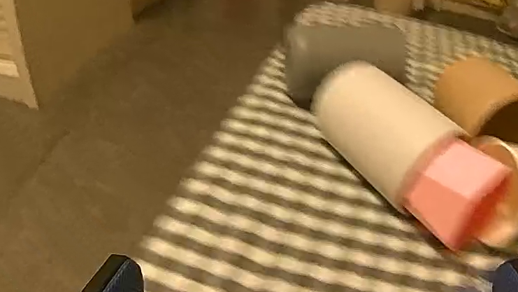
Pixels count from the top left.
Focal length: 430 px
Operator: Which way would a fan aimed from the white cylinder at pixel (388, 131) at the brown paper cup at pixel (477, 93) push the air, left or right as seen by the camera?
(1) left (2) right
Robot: (2)
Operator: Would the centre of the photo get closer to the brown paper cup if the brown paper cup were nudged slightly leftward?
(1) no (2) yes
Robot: (2)
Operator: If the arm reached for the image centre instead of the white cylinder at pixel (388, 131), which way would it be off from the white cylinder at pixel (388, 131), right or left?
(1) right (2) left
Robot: (2)
